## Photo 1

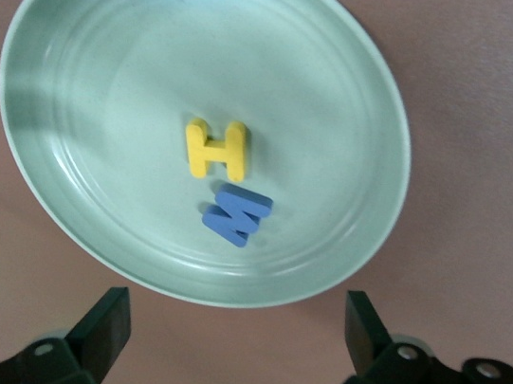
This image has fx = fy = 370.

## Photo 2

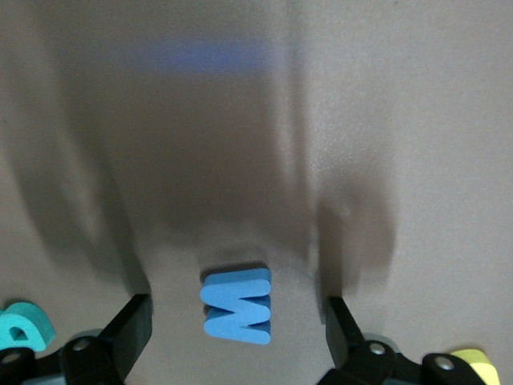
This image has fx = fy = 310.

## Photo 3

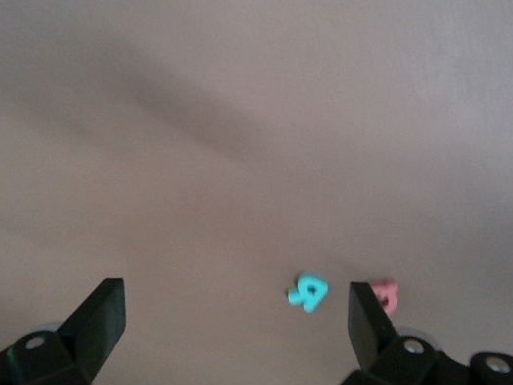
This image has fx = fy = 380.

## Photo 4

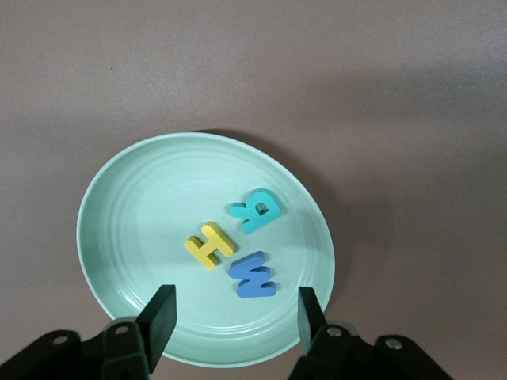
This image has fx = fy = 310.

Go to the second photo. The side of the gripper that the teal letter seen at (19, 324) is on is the left.
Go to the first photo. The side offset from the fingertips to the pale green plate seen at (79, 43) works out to 76 mm left.
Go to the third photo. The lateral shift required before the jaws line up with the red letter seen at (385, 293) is 120 mm right.
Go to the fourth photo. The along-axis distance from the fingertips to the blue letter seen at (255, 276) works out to 81 mm.
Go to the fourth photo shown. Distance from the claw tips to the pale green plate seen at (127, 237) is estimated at 138 mm.
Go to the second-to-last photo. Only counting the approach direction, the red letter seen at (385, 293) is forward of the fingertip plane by 165 mm.
